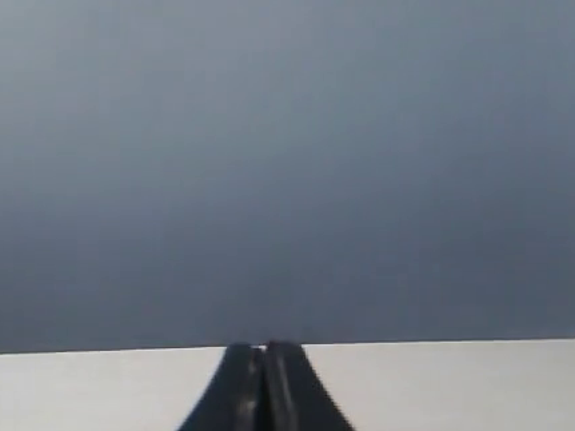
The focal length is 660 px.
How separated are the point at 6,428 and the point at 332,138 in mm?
570

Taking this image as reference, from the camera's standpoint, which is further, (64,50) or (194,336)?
(194,336)

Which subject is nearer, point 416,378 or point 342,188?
point 416,378

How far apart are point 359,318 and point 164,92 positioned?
1.506 ft

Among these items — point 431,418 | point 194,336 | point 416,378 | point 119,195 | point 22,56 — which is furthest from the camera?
point 194,336

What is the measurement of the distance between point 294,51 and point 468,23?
244 millimetres

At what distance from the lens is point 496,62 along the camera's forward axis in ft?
3.076

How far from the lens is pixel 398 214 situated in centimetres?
99.5

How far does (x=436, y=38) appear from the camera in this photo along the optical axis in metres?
0.919

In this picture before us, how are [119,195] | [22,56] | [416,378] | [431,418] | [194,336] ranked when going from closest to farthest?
[431,418] → [416,378] → [22,56] → [119,195] → [194,336]

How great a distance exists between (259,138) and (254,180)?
0.064 m

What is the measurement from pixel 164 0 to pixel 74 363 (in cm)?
48.0

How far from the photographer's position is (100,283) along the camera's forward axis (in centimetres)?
98.3

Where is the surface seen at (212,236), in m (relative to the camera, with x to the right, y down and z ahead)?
(-0.112, 0.032, 0.978)

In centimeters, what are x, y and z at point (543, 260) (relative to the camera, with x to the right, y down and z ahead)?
(39.9, 7.1, 104.5)

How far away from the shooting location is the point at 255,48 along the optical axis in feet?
2.951

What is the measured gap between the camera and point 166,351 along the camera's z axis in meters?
0.709

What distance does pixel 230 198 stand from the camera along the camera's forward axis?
3.158 feet

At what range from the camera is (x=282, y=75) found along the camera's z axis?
2.999 ft

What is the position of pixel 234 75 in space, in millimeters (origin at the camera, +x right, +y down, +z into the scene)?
(-74, -194, 908)

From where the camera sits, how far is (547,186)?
1.005 meters

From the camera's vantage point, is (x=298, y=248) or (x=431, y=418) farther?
(x=298, y=248)

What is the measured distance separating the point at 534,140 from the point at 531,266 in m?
0.201
